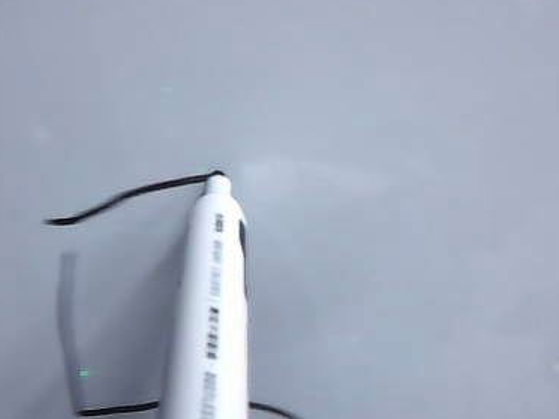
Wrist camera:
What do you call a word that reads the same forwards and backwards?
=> A palindrome
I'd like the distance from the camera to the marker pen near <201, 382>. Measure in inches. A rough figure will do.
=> 4 inches.
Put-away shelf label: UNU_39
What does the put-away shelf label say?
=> The put-away shelf label says UNU_39.
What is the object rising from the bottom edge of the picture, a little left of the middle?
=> A white marker pen
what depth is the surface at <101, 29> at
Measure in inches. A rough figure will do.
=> 8 inches.
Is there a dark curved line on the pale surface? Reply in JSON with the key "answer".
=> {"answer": "yes"}
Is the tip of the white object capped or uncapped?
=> The tip is uncapped.
